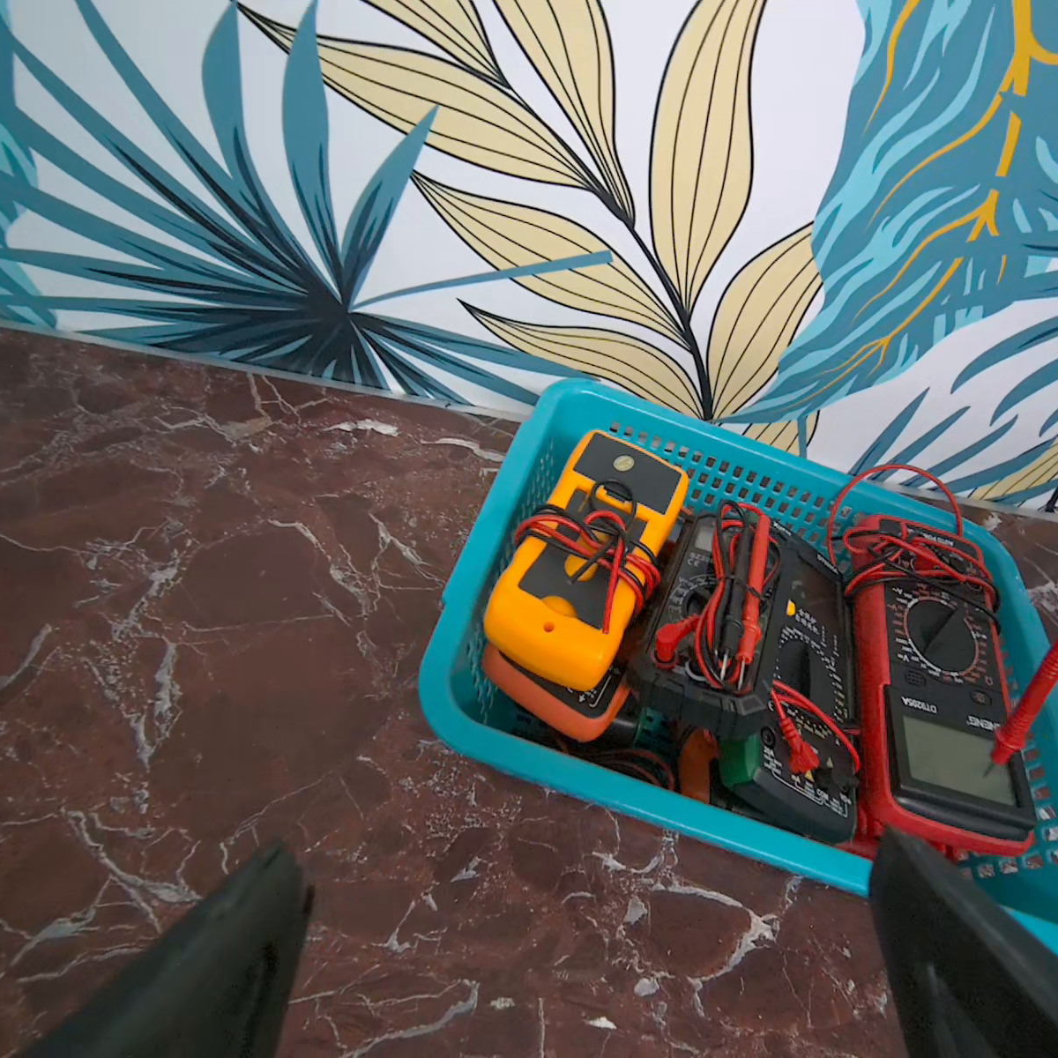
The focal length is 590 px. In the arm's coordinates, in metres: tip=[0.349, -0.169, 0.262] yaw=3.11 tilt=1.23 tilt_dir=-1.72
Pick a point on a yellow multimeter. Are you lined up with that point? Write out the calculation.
Yellow multimeter: pixel (587, 569)
Where the gripper would land if lowered straight down: (431, 1020)
Offset right in the picture ≈ 0.036 m
Offset up in the picture ≈ 0.154 m
Picture right, in the arm's axes = (cos(yaw), sin(yaw)) = (cos(3.11), sin(3.11)) = (-1.000, 0.032)
Picture up, in the arm's axes = (-sin(yaw), cos(yaw)) = (-0.032, -1.000)
Move = offset right × picture right + offset up × picture up = 0.036 × (-1.000, 0.032) + 0.154 × (-0.032, -1.000) = (-0.041, -0.153) m
Target = tip + move = (0.349, -0.169) + (-0.041, -0.153) = (0.308, -0.322) m
Length of the move = √((-0.041)² + (-0.153)²) = 0.158 m
Lined up (within 0.02 m)? 0.158 ≥ 0.02, so no
